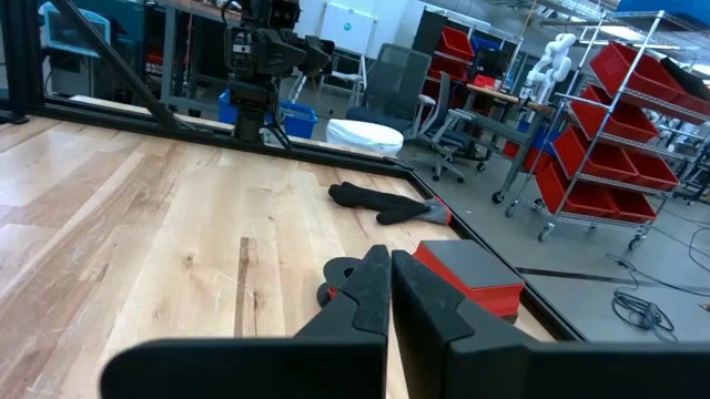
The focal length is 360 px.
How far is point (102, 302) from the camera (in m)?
0.297
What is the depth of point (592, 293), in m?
2.283
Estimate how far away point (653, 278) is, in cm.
277.9
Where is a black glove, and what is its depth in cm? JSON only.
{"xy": [397, 208], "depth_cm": 62.0}
